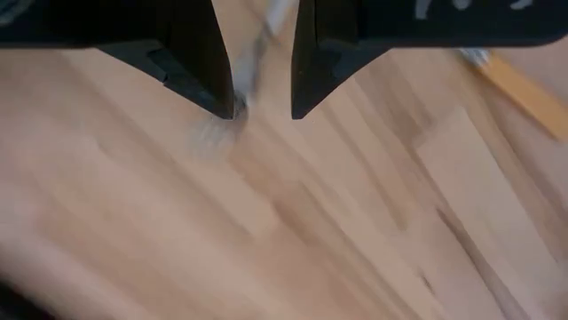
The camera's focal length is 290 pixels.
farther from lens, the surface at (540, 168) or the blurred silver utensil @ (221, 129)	The surface at (540, 168).
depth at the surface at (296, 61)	0.083 meters.
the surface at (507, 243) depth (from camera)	0.221 meters.
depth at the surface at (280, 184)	0.187 meters.
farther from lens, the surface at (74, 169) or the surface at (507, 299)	The surface at (507, 299).
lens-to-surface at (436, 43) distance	0.035 meters.
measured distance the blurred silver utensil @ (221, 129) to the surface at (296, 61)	0.099 meters.
